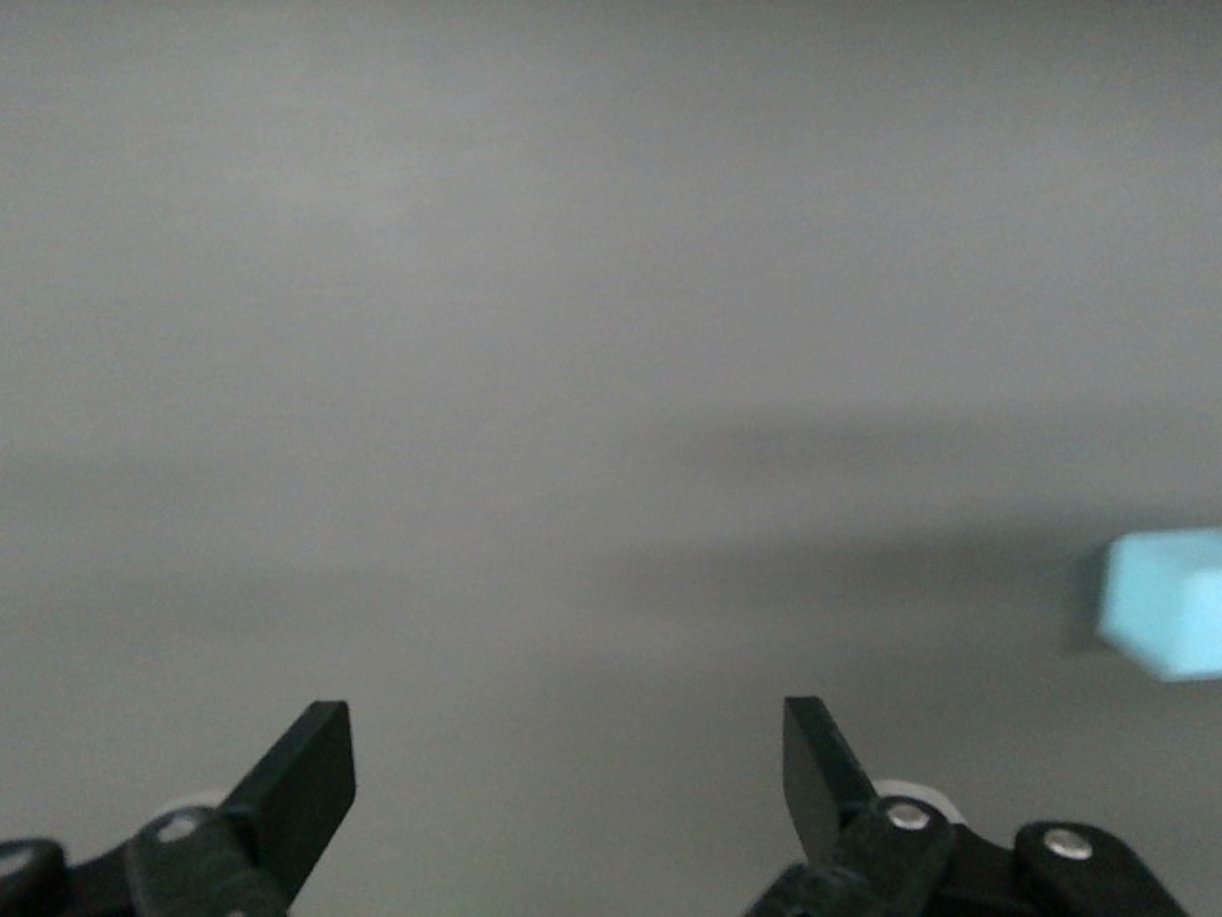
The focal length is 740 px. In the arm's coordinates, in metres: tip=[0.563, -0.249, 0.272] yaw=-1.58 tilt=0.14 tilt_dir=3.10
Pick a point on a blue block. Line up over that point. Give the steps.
Blue block: at (1159, 616)
Going straight down, the gripper lands at: (601, 468)
Error right in the picture: about 0.315 m
Error up in the picture: about -0.083 m
Picture right, in the arm's axes = (cos(yaw), sin(yaw)) = (cos(-1.58), sin(-1.58)) = (-0.009, -1.000)
Picture up, in the arm's axes = (-sin(yaw), cos(yaw)) = (1.000, -0.009)
Move = error right * picture right + error up * picture up = 0.315 * (-0.009, -1.000) + (-0.083) * (1.000, -0.009) = (-0.086, -0.314) m
Target = tip + move = (0.563, -0.249) + (-0.086, -0.314) = (0.477, -0.563) m
Length of the move = sqrt((-0.086)^2 + (-0.314)^2) = 0.326 m
Lined up already (within 0.02 m)? 0.326 >= 0.02, so no
